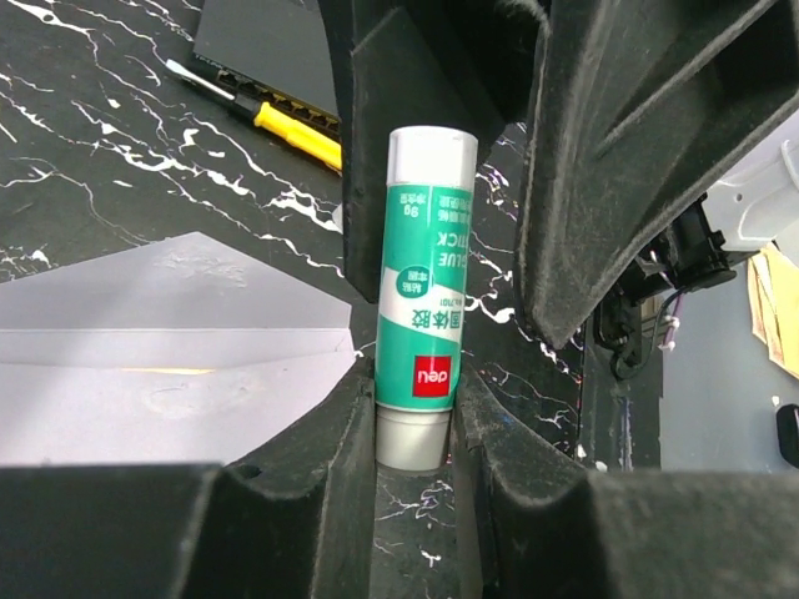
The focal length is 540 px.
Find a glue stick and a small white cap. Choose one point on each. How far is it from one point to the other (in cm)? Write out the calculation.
Glue stick: pixel (431, 150), depth ~ 11.1 cm
Small white cap: pixel (408, 431), depth ~ 11.8 cm
Offset across the image ~ 6.0 cm
Depth offset = 11.8 - 11.1 = 0.7 cm
Straight-line distance = sqrt(offset across the image**2 + depth offset**2) = sqrt(6.0**2 + 0.7**2) = 6.0 cm
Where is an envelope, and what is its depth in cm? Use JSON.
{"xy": [144, 356], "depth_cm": 29.9}
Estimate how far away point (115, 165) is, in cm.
33.2
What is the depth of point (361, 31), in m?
0.13
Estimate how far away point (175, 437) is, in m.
0.29
